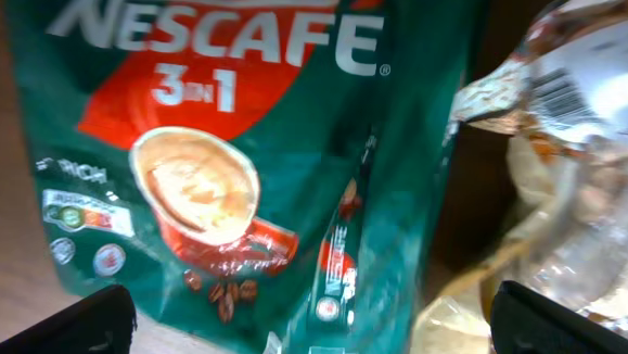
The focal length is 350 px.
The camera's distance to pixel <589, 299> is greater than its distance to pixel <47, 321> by 7.1 cm.
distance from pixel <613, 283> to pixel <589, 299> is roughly 1.1 cm
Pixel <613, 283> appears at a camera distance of 13.7 cm.
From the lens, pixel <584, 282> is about 13.7 cm away.
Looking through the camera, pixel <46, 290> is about 31.8 cm away.
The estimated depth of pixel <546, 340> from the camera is 7.3 cm.
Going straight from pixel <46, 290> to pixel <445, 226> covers 34.5 cm.
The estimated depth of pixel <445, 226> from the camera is 18.7 cm.
